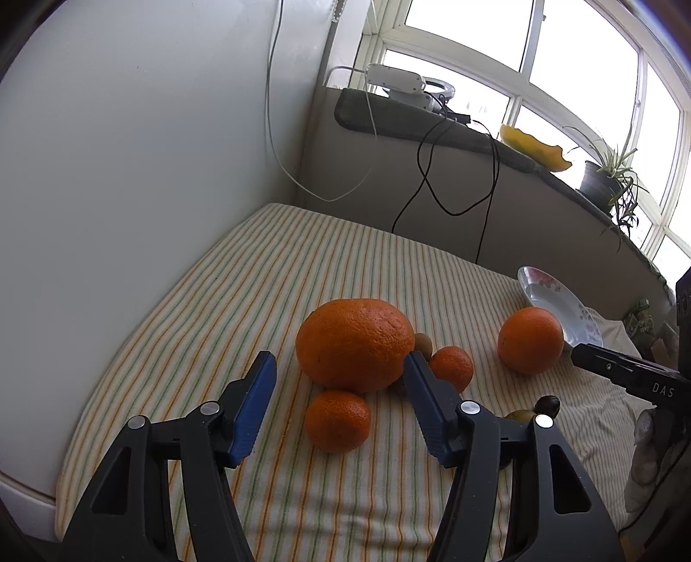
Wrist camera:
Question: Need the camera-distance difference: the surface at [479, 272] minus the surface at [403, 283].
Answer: Around 63 millimetres, I think.

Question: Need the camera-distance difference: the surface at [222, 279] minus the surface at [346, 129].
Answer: Around -212 millimetres, I think.

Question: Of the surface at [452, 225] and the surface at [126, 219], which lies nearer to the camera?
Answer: Looks like the surface at [126, 219].

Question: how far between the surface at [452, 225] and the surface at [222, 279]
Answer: 472 millimetres or so.

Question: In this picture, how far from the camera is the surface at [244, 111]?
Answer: 226 millimetres.

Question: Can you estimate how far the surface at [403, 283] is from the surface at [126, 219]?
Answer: Roughly 263 millimetres in a straight line.

